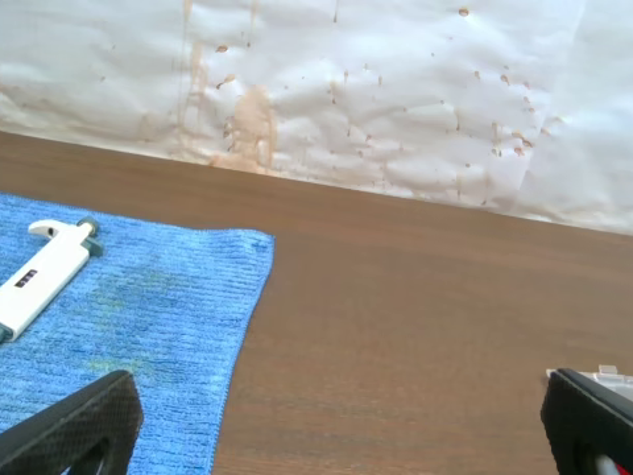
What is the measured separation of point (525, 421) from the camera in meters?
0.31

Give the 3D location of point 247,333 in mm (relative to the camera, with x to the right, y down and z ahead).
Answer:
(-56, 78, 349)

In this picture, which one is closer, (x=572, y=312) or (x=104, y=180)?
(x=572, y=312)

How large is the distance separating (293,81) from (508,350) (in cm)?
41.9

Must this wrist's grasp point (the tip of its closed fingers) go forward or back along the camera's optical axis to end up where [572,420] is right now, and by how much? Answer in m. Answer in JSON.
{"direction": "back", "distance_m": 0.018}

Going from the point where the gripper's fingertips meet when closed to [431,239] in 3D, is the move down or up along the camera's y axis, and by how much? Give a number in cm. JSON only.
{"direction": "up", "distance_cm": 3.4}

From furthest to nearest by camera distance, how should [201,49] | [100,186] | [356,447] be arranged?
[201,49] → [100,186] → [356,447]

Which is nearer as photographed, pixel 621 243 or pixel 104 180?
pixel 104 180

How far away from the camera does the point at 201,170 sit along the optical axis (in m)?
0.61

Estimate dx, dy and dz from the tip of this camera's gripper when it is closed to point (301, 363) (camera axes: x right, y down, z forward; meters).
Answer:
(-0.015, 0.061, 0.233)

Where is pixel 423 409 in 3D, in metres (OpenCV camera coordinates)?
(0.078, 0.125, 0.307)

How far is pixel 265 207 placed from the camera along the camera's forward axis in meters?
0.54

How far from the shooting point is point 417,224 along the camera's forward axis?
1.841 feet

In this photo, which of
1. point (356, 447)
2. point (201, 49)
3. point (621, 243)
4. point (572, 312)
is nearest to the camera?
point (356, 447)

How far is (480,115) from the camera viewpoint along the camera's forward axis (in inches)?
22.54

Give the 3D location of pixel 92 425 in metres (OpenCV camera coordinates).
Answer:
(-0.044, 0.037, 0.084)

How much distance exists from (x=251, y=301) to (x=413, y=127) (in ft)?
1.15

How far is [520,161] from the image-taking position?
0.60 m

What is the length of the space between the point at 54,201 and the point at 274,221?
244 mm

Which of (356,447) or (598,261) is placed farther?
(598,261)

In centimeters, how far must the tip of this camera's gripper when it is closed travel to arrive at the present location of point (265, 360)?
24.1

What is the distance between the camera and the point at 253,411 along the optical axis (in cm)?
28.7

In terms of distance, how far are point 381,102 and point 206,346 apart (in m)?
0.40

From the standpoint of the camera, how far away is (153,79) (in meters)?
0.58

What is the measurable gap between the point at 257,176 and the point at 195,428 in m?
0.41

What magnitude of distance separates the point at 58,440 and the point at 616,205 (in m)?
0.74

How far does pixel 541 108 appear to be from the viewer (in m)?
0.56
